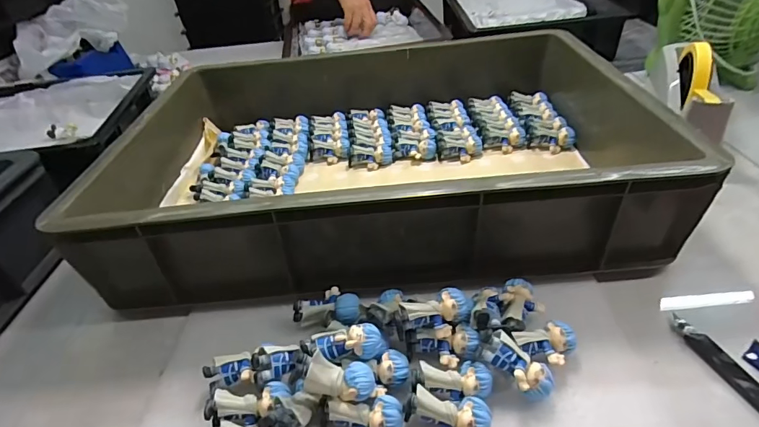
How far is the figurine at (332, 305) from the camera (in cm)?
40.8
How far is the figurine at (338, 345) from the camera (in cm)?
34.7
